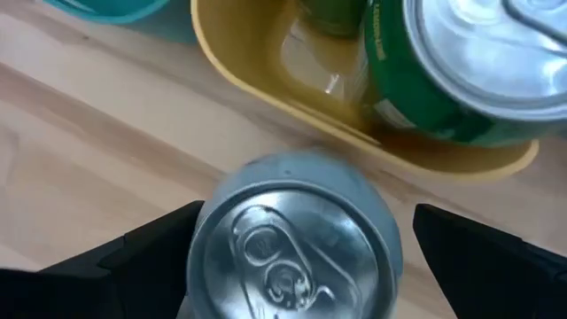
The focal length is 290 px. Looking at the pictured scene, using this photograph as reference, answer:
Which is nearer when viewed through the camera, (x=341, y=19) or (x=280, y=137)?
(x=341, y=19)

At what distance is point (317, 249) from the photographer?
0.075 m

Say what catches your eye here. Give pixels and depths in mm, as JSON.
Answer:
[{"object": "yellow tray", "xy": [257, 55], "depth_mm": 165}]

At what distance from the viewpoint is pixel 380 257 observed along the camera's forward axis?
0.247 ft

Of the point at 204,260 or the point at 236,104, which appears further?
the point at 236,104

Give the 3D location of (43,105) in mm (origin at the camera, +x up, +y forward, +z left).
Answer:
(42, 213, 179)

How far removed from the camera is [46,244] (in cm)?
22.5

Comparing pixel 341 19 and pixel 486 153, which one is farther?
pixel 341 19

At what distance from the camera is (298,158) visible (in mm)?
86

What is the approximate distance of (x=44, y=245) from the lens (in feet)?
0.741

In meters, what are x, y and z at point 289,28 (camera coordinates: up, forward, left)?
(0.084, 0.180, -0.004)

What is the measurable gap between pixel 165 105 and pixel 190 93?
0.020 metres

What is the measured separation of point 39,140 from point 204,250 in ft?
0.712

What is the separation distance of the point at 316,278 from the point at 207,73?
0.158 metres

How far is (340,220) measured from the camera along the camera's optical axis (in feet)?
0.245

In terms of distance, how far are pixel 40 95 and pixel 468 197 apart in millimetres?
306

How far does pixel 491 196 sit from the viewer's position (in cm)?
17.3

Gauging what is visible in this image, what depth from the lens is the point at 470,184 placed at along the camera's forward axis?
0.175 meters
